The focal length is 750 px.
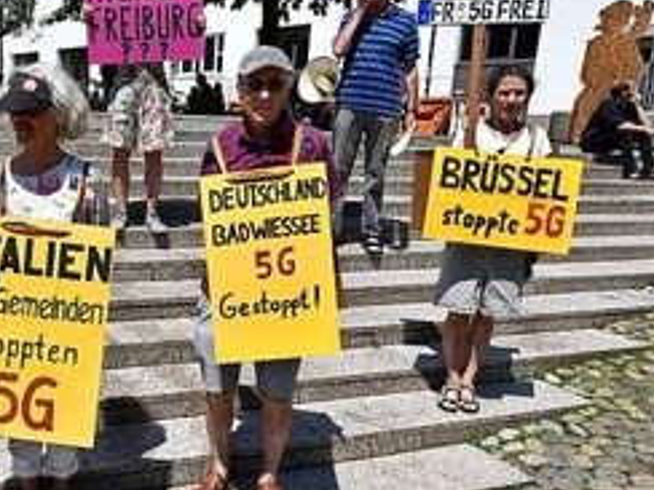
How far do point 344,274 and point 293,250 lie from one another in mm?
2759

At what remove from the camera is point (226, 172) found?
3249mm

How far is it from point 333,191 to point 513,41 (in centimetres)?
2359

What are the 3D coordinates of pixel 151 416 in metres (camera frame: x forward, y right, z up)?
(3.96, -0.96, -0.94)

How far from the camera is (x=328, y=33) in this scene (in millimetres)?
28669

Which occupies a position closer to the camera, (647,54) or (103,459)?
(103,459)

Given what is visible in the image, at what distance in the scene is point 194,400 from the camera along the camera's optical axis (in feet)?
13.4

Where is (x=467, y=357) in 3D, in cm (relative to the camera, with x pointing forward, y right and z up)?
(518, 83, -75)

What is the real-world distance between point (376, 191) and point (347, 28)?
1257 millimetres

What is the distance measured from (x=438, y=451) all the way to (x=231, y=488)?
1.37 metres

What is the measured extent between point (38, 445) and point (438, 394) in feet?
8.90

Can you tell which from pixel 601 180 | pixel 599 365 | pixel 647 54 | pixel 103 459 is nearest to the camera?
pixel 103 459

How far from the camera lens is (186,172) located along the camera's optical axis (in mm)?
7259

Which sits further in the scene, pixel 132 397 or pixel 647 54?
pixel 647 54

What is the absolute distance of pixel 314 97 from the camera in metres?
3.89

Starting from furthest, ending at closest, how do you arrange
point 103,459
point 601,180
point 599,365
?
point 601,180, point 599,365, point 103,459

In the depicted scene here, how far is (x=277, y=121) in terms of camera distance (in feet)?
10.9

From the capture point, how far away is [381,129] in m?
6.03

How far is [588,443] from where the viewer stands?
4834 mm

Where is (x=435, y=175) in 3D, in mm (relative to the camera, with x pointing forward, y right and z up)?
(4689, 553, 377)

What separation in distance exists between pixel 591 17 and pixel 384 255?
2058 centimetres

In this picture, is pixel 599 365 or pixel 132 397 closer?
pixel 132 397

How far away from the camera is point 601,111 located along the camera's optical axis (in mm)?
10424
